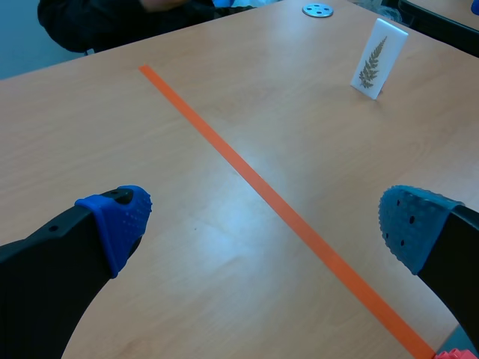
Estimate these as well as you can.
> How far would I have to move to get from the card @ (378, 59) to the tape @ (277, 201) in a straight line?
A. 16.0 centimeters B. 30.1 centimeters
B
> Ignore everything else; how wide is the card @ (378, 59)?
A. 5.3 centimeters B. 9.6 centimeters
A
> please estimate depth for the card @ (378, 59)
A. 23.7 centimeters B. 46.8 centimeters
B
